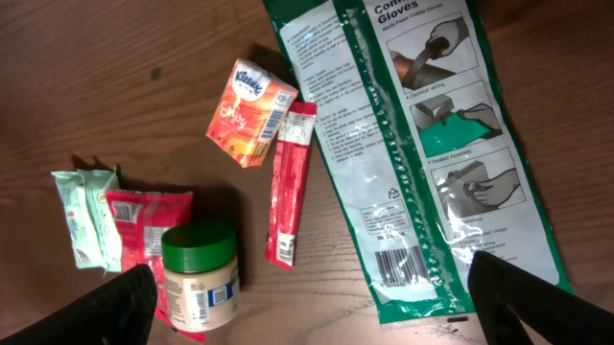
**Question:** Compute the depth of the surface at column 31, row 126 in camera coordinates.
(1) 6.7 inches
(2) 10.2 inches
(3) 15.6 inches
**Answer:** 3

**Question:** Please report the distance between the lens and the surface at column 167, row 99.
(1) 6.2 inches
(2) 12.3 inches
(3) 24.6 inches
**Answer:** 2

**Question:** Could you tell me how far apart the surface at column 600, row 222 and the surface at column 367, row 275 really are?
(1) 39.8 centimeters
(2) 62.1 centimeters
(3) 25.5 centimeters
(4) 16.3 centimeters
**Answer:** 4

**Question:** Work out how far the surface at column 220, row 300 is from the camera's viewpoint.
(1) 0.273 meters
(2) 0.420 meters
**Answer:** 1

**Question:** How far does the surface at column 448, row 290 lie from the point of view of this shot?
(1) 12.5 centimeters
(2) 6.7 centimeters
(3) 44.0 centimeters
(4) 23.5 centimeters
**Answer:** 4

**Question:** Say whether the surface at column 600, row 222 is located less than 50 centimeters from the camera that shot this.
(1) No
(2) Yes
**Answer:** 2

